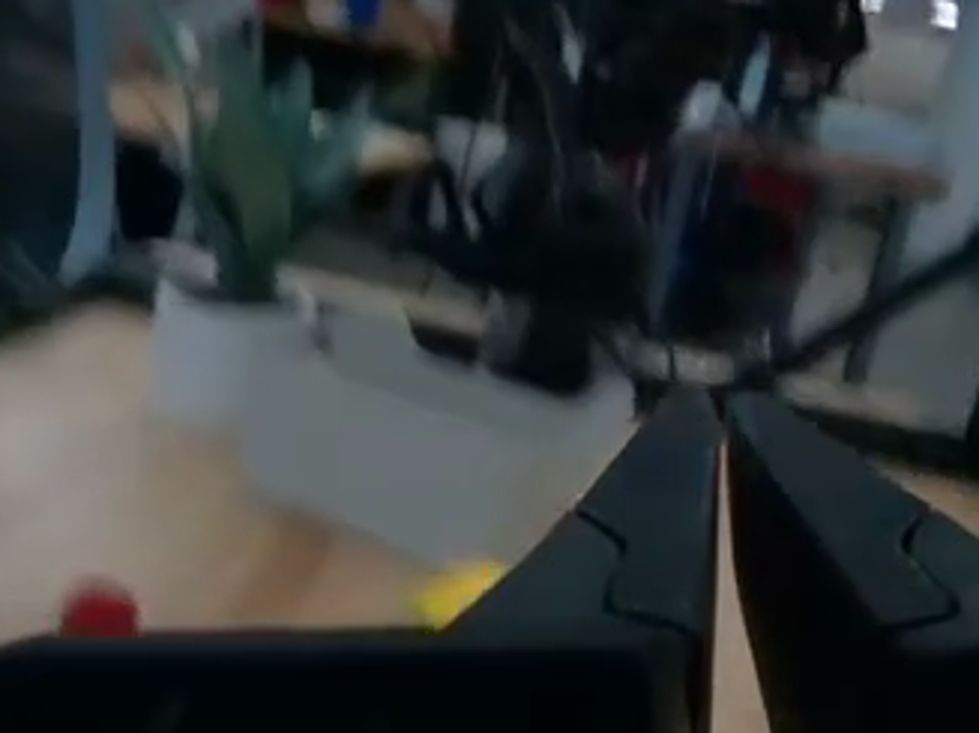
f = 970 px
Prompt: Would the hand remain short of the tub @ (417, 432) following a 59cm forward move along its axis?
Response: nope

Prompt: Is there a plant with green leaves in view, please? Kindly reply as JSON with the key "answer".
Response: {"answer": "yes"}

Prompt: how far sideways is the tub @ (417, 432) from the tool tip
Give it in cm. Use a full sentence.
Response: The lateral shift required before the jaws line up with the tub @ (417, 432) is 12.2cm left.

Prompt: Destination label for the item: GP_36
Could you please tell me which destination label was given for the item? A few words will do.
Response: GP_36

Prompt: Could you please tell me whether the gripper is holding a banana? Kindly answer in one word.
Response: No

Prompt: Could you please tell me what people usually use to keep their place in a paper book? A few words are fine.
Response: A bookmark

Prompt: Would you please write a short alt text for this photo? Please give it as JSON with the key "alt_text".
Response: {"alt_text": "Blurry view past a dark two-fingered gripper towards a pale container and a green plant in a cluttered room"}

